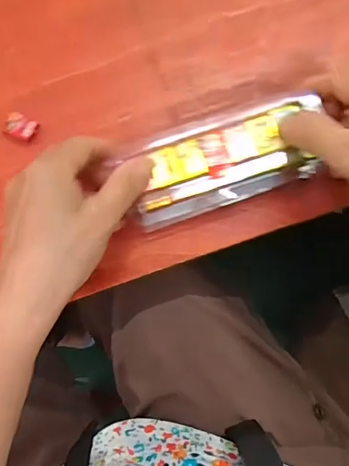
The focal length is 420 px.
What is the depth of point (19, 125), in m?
0.321
